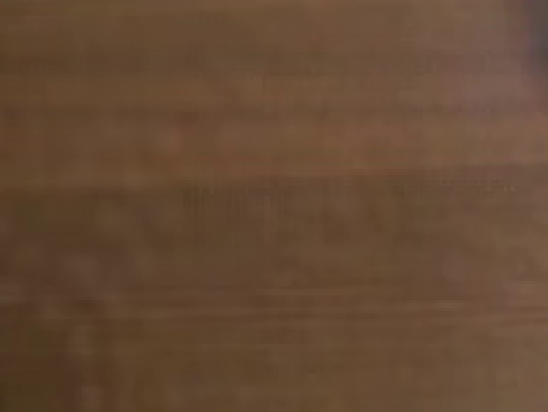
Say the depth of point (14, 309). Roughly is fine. ~52 centimetres
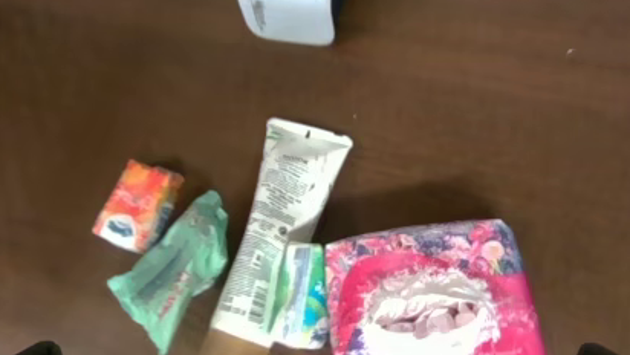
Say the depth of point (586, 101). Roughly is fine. ~41 centimetres
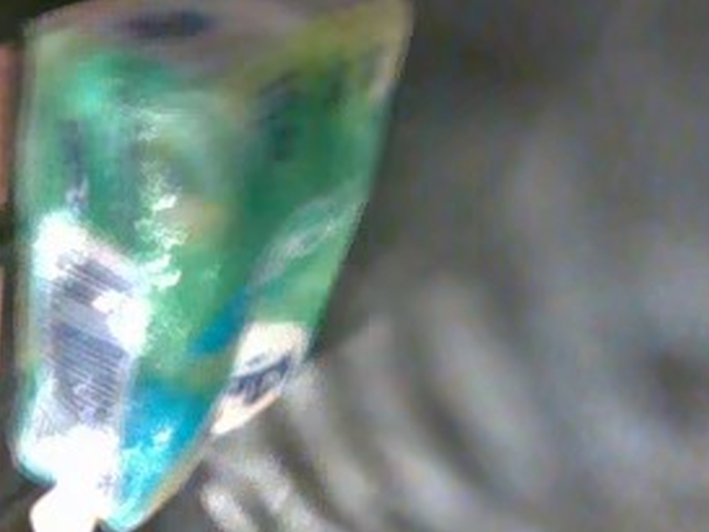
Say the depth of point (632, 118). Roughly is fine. ~12 centimetres
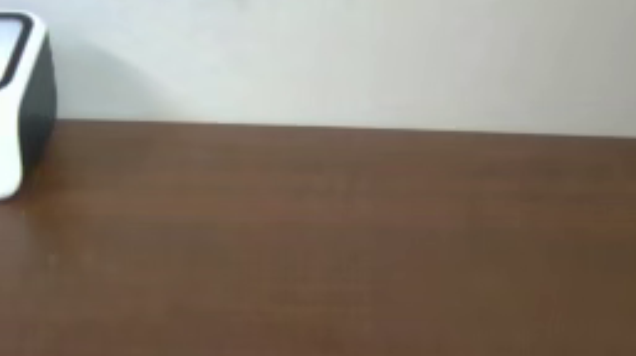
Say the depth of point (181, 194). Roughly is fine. ~53 centimetres
